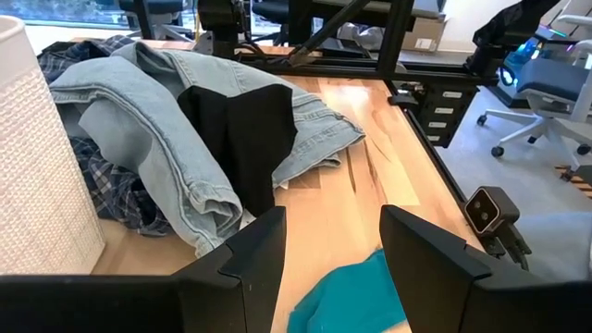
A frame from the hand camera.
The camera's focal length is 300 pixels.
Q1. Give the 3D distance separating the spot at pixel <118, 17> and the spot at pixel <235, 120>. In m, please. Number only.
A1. 3.70

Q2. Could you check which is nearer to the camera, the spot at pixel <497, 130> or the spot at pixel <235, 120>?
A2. spot at pixel <235, 120>

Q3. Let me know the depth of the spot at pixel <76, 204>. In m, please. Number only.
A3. 0.26

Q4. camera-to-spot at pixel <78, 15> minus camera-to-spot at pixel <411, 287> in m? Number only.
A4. 3.06

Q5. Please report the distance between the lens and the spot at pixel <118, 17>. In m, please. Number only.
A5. 3.15

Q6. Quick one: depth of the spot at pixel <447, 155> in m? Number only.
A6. 1.90

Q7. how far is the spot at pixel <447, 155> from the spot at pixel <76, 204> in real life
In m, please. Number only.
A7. 2.00

